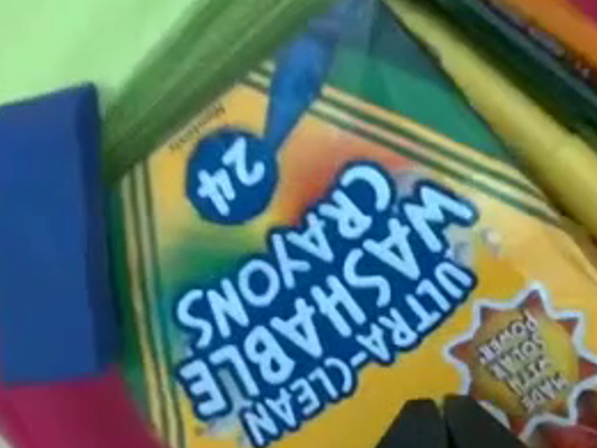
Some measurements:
### Compute the depth of the blue eraser at <47, 230> in camera coordinates.
13.0 cm.

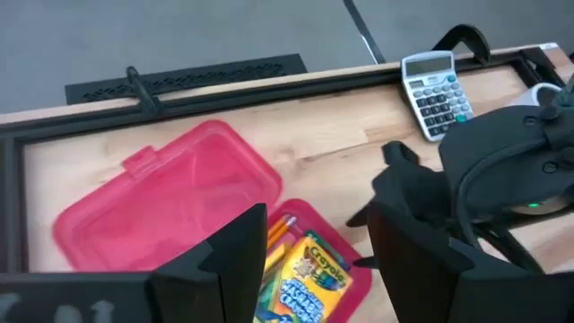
### Compute the depth of the black clamp bar at <143, 92> in camera coordinates.
36.3 cm.

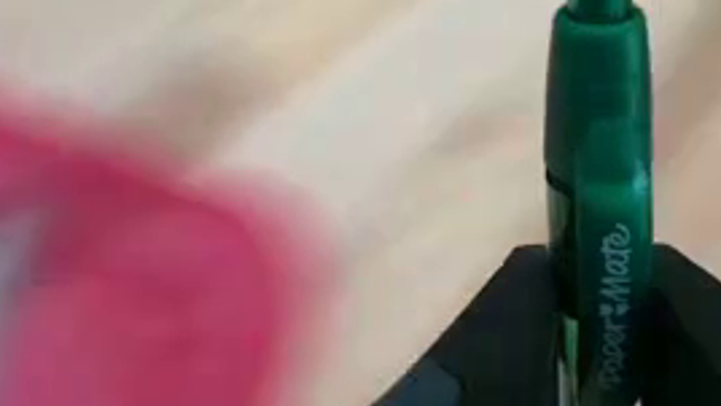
### Compute the depth of the pen at <598, 219> in camera coordinates.
8.4 cm.

